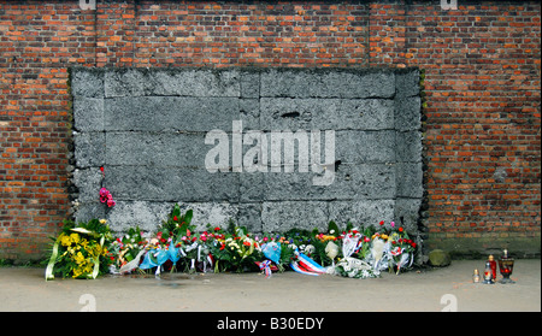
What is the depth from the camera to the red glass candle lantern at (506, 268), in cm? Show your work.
Edge pixels: (505, 248), (505, 283)
Real size across the view ≈ 39.6 cm
Size in the image = 283 − 248 = 35 px
Focal length ≈ 580 px
Depth = focal length × real size / size in the image = 580 × 39.6 / 35 = 656.2 cm
